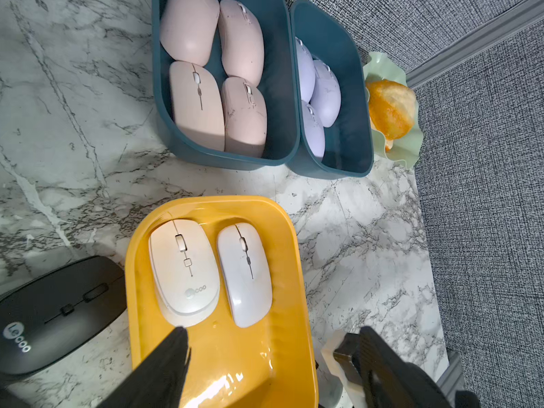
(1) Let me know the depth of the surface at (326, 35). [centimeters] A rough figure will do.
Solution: 37 cm.
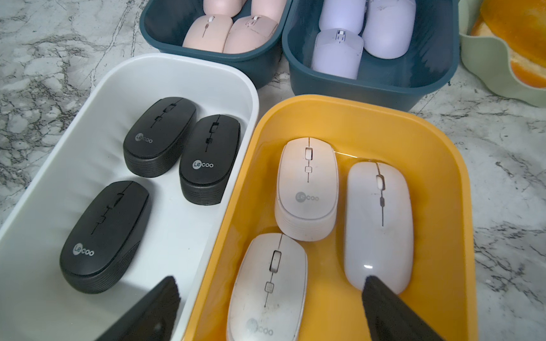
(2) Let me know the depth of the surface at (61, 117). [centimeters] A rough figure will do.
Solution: 29 cm.
